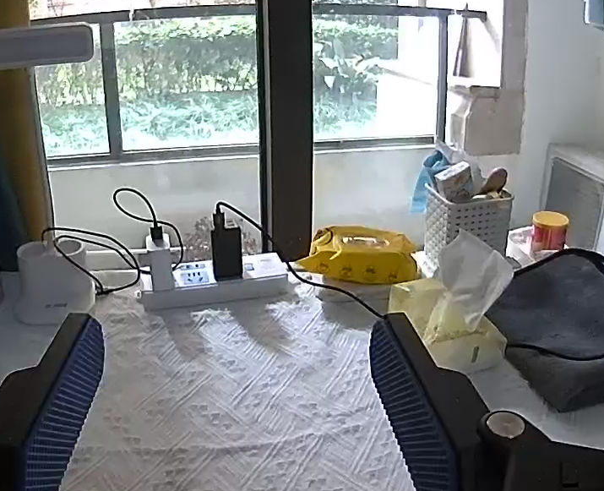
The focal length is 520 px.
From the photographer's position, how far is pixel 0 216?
1.981ft

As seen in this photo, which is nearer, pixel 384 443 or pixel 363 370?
pixel 384 443

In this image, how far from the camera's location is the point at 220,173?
2.119 metres

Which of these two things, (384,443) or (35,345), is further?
(35,345)

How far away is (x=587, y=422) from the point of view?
41.4 cm

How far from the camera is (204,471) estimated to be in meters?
0.393

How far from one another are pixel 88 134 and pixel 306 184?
1580 mm

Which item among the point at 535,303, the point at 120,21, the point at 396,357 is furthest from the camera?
the point at 120,21

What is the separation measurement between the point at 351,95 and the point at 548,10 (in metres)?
1.048

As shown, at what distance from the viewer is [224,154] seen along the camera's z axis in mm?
2124

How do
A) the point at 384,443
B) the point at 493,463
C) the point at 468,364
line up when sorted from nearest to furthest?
the point at 493,463 → the point at 384,443 → the point at 468,364

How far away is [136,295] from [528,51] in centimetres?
218.9

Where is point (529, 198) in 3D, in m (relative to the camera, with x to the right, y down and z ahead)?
(1.156, -0.210, 2.458)

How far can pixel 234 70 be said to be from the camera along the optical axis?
6.735 ft

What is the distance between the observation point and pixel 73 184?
1.986 meters

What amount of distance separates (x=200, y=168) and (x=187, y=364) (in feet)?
5.440

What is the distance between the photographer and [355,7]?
6.897ft

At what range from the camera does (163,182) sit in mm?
2070

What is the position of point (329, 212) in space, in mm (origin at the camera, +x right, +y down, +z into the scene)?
(120, -145, 2316)

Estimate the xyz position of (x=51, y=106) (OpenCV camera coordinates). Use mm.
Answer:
(-1045, -571, 1941)

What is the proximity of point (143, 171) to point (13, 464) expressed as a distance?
208.7 cm

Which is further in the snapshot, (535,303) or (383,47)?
(383,47)

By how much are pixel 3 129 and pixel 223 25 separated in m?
1.586
